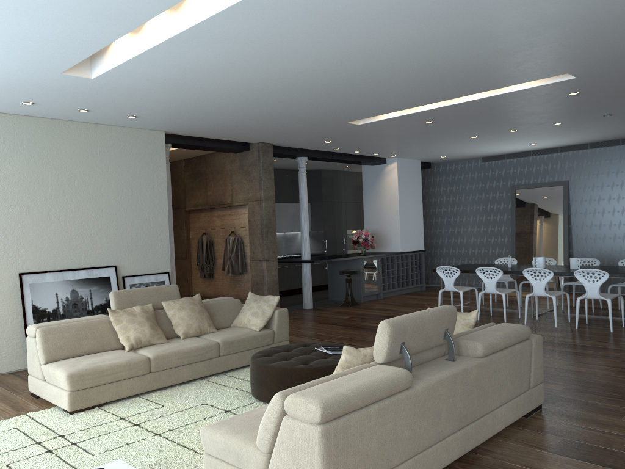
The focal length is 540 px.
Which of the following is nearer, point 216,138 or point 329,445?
point 329,445

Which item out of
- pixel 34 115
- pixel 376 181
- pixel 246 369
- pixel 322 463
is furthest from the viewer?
pixel 376 181

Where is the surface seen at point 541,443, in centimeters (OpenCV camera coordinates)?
(154, 140, 363)

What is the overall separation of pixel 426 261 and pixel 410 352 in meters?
10.3

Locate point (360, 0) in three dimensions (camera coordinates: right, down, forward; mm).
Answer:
(318, -1547, 3588)

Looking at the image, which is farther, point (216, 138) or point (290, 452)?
point (216, 138)

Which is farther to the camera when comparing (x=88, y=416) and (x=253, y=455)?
(x=88, y=416)

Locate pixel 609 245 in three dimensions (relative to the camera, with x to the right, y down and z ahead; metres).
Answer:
(5.79, 0.22, 10.55)

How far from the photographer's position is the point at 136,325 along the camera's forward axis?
5432mm

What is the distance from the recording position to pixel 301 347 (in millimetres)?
5230

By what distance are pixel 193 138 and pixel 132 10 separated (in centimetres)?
488

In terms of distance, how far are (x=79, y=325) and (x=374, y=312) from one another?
5.49 m

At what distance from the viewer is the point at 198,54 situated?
4.52 m

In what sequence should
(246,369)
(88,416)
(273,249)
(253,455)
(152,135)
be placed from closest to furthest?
(253,455), (88,416), (246,369), (152,135), (273,249)

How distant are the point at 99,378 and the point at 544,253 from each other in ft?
30.9

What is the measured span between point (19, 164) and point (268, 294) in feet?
13.8

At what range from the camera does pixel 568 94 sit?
21.3 ft

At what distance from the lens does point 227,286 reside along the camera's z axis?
32.7 feet

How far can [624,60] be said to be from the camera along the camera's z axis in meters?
5.21

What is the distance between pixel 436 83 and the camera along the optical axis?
18.9 ft

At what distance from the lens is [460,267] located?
31.0 ft

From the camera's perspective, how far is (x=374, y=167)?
40.1 feet

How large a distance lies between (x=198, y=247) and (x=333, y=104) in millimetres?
4983
